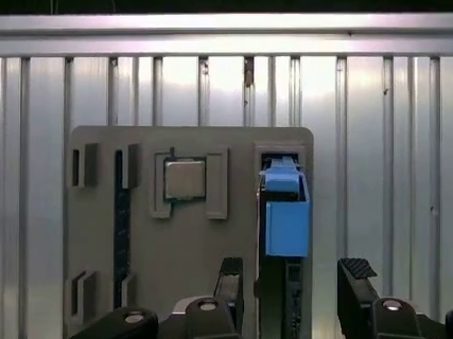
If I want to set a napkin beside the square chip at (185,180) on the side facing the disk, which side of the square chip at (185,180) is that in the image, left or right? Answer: right
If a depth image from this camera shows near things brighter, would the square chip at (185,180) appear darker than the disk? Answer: yes
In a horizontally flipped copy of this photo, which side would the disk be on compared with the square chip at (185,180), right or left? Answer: left
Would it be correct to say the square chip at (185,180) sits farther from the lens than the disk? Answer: yes
